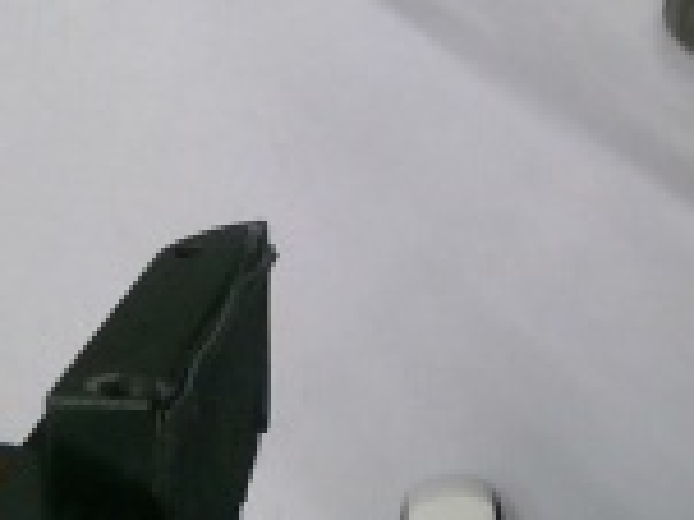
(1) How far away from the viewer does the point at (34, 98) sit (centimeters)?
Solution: 24 cm
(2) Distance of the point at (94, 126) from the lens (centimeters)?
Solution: 24 cm
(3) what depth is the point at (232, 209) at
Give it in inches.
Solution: 9 in
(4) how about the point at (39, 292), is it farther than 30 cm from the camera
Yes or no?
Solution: no
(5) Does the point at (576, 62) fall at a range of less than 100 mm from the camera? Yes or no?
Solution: no
